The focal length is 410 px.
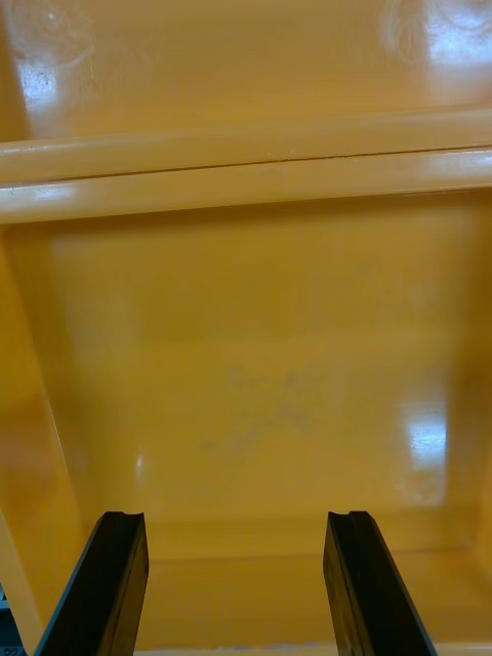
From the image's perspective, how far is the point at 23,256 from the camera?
236 millimetres

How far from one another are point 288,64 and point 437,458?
0.27 meters

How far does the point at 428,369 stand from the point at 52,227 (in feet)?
0.81

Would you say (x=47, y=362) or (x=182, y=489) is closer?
(x=47, y=362)

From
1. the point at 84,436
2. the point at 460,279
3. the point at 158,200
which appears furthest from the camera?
the point at 84,436

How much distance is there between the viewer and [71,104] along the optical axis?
209 mm

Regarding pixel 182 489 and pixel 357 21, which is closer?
pixel 357 21

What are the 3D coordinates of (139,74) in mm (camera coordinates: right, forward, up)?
(-50, 204, 129)

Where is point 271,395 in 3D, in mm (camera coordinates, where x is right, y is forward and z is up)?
(22, 266, -44)

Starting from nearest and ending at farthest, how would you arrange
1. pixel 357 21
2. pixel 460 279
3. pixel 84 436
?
1. pixel 357 21
2. pixel 460 279
3. pixel 84 436

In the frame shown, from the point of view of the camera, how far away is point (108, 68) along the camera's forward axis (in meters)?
0.20

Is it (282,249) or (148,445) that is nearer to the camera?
(282,249)

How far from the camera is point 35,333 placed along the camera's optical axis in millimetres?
253

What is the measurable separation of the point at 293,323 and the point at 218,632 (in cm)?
21.5

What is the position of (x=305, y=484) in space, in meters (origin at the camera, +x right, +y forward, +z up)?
(0.050, 0.291, -0.113)

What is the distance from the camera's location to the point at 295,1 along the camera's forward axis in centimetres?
19.3

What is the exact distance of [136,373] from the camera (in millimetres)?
262

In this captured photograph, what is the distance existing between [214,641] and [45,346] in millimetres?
224

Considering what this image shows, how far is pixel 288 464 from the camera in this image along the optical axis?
285 mm

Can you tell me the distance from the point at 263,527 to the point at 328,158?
0.26 meters

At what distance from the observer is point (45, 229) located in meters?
0.23

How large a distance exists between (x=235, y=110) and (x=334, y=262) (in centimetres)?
9.9

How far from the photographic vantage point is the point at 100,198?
164 millimetres
